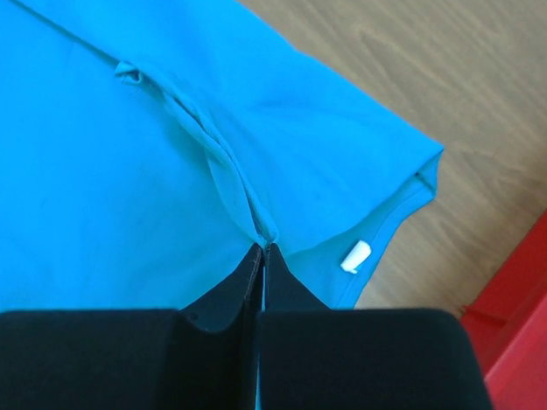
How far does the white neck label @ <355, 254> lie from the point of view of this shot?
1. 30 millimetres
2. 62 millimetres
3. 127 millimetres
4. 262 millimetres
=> 4. 262 millimetres
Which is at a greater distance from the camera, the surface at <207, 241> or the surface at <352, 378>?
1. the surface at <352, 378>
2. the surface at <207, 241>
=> 2. the surface at <207, 241>
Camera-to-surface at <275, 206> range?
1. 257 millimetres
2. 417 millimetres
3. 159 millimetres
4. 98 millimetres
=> 1. 257 millimetres
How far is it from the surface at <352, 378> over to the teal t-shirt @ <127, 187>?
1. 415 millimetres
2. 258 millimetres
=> 2. 258 millimetres
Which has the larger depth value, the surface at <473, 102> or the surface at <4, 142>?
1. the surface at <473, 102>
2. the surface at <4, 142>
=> 1. the surface at <473, 102>
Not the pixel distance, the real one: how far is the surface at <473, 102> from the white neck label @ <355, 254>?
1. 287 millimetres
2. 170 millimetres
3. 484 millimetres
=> 2. 170 millimetres
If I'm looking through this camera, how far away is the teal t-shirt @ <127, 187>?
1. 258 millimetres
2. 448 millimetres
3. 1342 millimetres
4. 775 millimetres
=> 1. 258 millimetres
